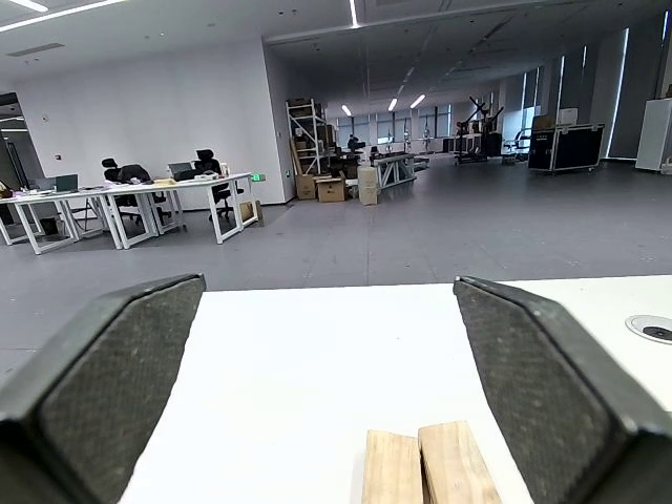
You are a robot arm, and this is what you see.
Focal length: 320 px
the spot at column 243, row 391 camera depth: 309 mm.
farther object (the spot at column 477, row 282 | the spot at column 229, row 312): The spot at column 229, row 312.
direct distance the spot at column 188, row 277–the spot at column 477, row 282: 78 mm.
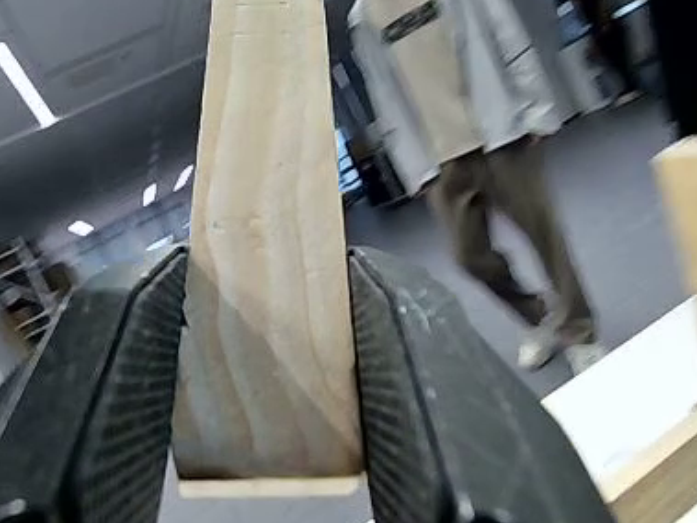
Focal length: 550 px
the spot at column 107, row 332 camera depth: 65 mm.
farther object (the spot at column 68, row 354 | the spot at column 319, row 400): The spot at column 319, row 400.
direct distance the spot at column 289, row 150–the spot at column 319, row 400: 43 mm.
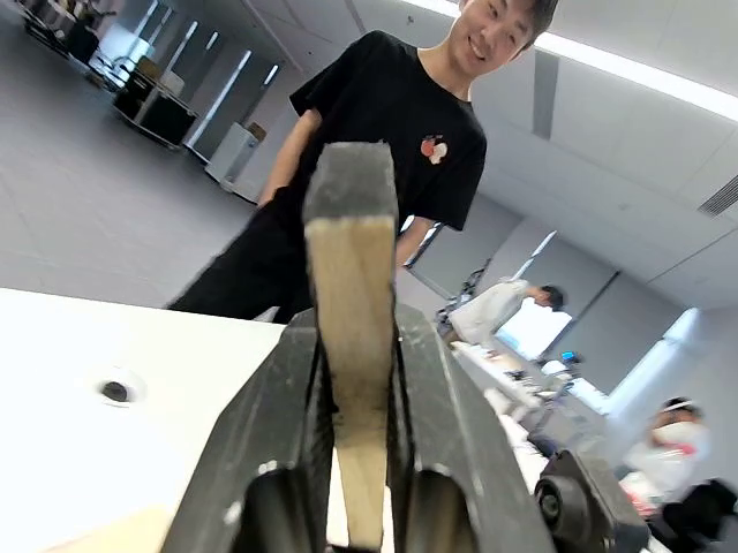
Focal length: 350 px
the spot at column 552, row 523 camera depth: 145 mm.
farther object (the spot at column 337, row 377 | the spot at column 243, row 275): The spot at column 243, row 275.
direct distance the spot at column 243, row 275–the spot at column 406, row 105: 602 mm.
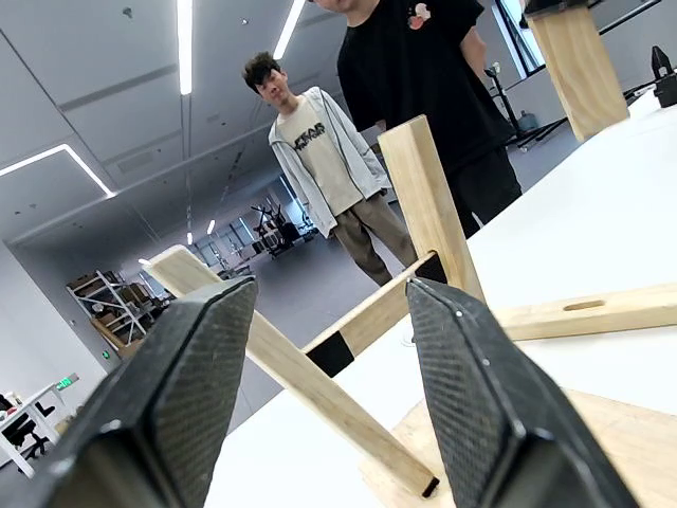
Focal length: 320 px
the spot at column 434, row 411 camera depth: 82 mm.
farther object (the spot at column 428, row 207 | the spot at column 548, row 265): The spot at column 548, row 265.
direct distance the spot at column 593, row 180–the spot at column 428, row 207: 559 mm.
